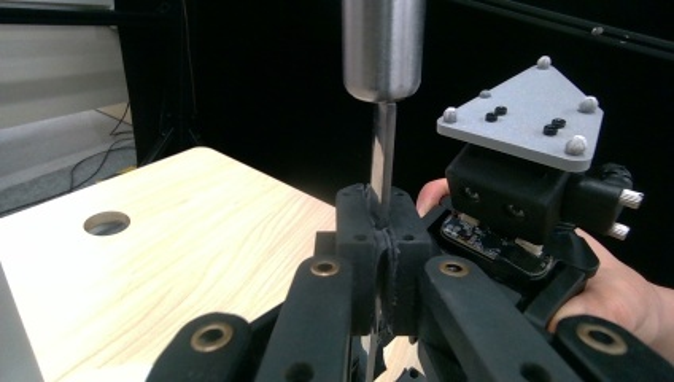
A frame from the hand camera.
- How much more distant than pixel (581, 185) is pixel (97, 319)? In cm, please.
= 20.0
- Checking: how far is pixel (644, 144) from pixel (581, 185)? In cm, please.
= 118.4
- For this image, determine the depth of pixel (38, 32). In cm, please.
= 123.0
